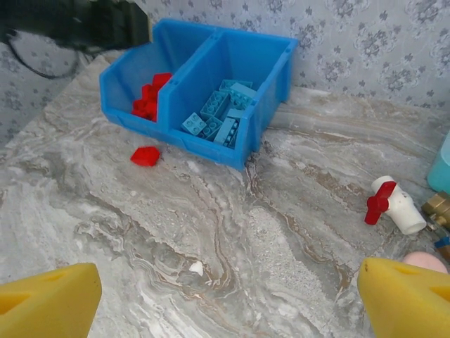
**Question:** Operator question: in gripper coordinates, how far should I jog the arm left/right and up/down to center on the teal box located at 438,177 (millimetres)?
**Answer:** Right 300 mm, down 103 mm.

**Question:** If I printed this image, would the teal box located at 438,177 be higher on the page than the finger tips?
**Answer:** Yes.

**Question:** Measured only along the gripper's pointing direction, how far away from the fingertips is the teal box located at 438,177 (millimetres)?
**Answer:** 272 mm.

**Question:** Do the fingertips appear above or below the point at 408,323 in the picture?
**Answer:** Above.

